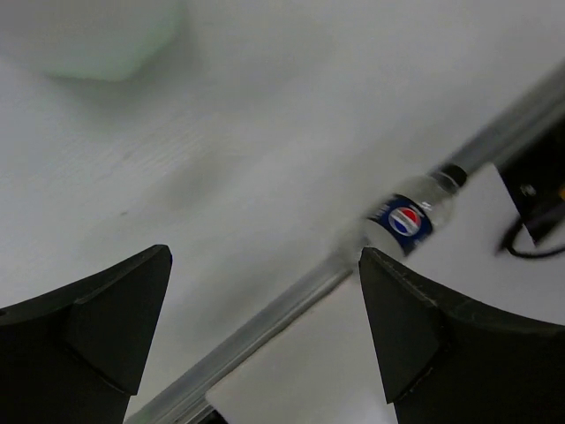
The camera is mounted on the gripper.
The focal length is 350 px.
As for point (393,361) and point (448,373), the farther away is point (393,361).
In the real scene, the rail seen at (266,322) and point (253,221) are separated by 4.3in, point to point.
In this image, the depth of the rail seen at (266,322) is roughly 14.2in.
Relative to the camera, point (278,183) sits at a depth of 13.5in.
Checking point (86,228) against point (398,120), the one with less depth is point (86,228).
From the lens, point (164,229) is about 12.8in away.
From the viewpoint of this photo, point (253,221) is 13.5in away.
